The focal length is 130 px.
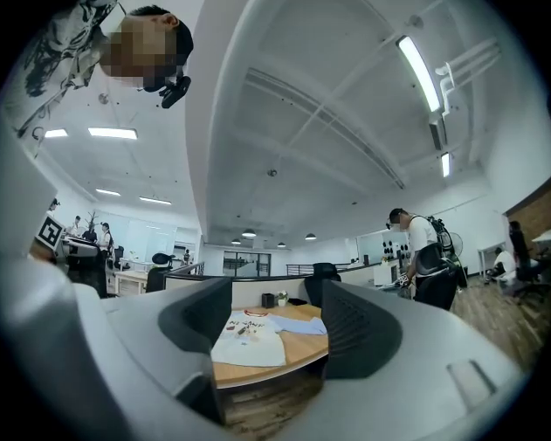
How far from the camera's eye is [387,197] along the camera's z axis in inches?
172.86

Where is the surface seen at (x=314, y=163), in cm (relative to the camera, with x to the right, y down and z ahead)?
(107.4, -154.6, 334.8)

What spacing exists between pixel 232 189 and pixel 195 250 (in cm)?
330.0

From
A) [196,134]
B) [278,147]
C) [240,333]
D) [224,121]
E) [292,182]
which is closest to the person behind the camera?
[240,333]

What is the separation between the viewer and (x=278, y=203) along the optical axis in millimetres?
5207

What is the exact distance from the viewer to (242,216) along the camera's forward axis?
5.96 meters

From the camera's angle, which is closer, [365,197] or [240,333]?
[240,333]

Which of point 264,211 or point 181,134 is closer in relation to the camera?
point 181,134

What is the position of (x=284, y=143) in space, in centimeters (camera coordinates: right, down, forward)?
(20.4, -177.1, 277.3)

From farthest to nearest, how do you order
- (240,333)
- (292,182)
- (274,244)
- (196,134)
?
(274,244) → (292,182) → (196,134) → (240,333)

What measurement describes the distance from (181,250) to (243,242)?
130.95 inches

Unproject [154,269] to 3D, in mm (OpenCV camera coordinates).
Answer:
(-1240, 513, 1033)

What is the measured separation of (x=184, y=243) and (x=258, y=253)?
3.90m

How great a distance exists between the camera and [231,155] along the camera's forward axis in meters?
3.01

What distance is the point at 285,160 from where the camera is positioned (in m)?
3.24

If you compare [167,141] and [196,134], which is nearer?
[196,134]

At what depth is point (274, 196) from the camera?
4.82 meters

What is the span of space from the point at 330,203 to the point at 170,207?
276.54 inches

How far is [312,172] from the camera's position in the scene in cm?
367.8

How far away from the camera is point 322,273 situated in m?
1.45

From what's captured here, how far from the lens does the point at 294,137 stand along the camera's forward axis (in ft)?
8.40

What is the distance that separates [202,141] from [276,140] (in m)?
2.08

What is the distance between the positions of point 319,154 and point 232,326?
11.736 ft
